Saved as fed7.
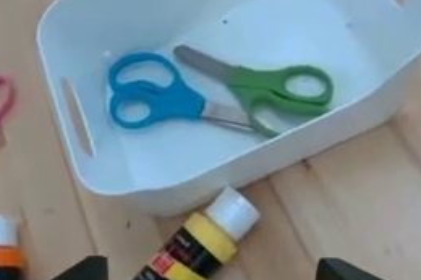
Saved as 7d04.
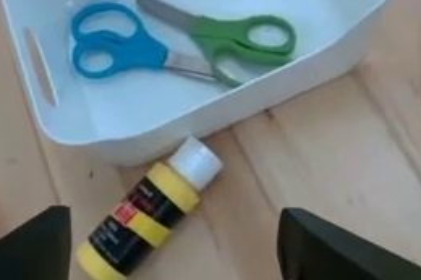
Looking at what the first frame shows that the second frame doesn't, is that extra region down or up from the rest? up
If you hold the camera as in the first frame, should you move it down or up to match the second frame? down
